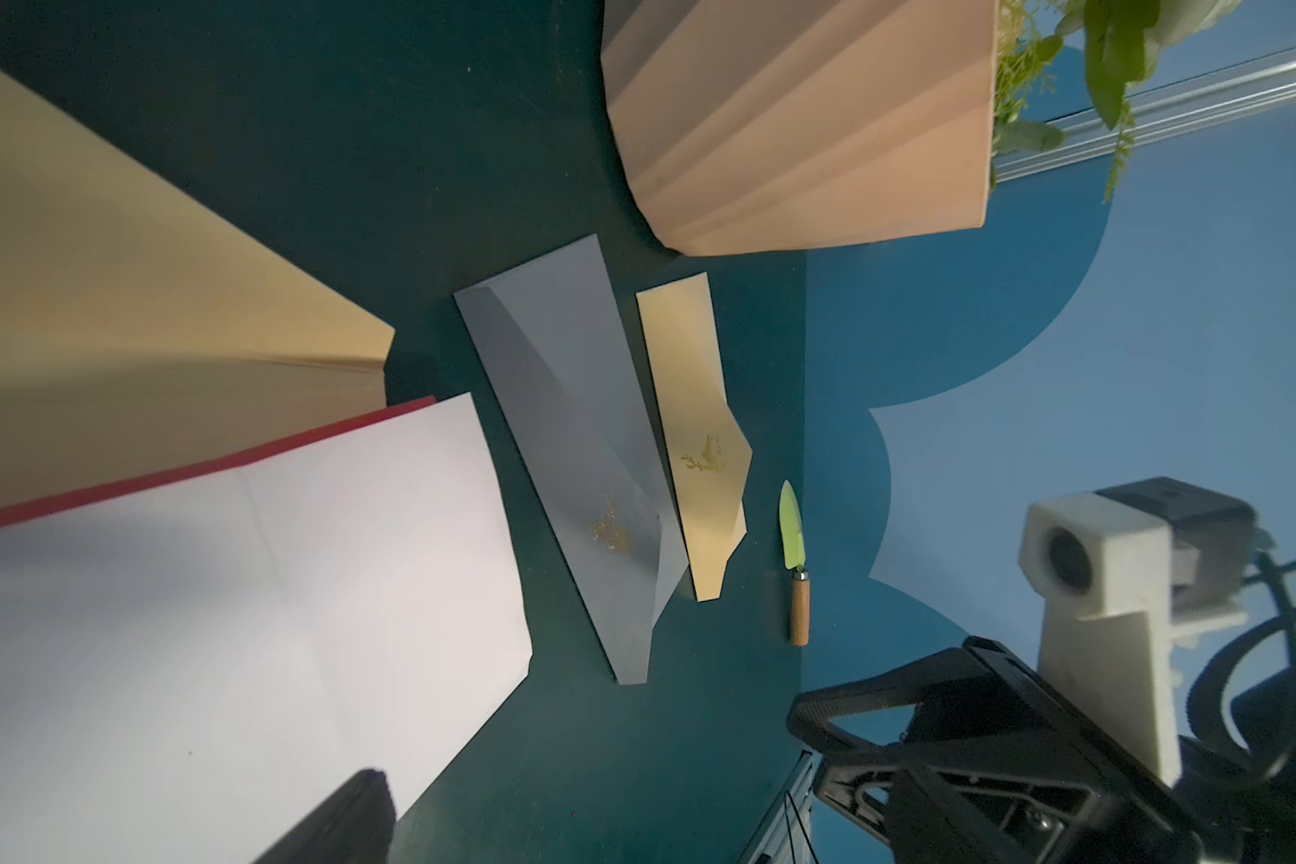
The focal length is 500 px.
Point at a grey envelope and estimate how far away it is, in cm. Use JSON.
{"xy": [541, 317], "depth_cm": 23.9}
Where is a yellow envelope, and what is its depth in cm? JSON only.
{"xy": [706, 442], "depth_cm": 34.4}
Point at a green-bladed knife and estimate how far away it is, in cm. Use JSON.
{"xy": [792, 530], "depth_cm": 58.0}
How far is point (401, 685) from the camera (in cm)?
18.5
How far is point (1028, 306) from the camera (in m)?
0.566
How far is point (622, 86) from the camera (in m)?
0.261
